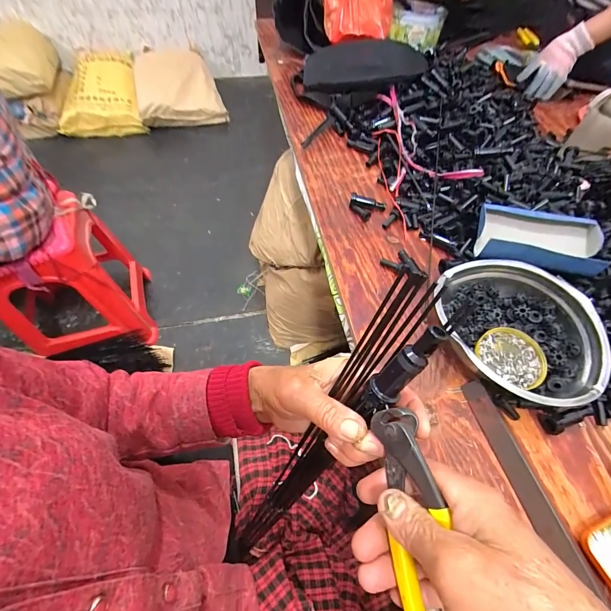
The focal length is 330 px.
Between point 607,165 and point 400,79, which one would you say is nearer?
point 607,165

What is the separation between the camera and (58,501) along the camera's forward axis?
174 millimetres

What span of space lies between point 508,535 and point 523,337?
0.35 m

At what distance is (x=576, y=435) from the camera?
0.40 meters

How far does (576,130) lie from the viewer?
68.9cm

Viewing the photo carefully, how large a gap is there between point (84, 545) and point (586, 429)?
0.53 metres

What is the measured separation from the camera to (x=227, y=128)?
2385mm

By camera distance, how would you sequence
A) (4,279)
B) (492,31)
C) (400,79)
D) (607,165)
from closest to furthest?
(607,165) → (400,79) → (4,279) → (492,31)

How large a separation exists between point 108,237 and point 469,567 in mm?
1396

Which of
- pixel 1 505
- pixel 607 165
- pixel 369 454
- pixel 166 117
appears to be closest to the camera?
pixel 1 505

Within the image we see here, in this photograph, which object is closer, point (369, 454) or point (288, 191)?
point (369, 454)

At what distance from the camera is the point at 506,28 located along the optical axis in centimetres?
132.0

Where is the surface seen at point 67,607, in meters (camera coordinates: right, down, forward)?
(-0.116, 0.147, 0.152)

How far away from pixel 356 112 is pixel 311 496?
0.83 m

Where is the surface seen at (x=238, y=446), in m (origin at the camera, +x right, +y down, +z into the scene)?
(-0.111, 0.235, 0.531)

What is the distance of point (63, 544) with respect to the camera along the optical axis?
167 mm

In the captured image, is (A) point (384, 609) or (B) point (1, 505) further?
(A) point (384, 609)

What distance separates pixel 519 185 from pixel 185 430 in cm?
65.0

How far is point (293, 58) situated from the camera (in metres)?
1.00

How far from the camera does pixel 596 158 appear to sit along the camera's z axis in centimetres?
67.4

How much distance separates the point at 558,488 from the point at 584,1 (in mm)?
1335

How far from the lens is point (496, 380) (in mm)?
378

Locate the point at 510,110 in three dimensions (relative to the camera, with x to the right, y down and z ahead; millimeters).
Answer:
(507, -479, 833)
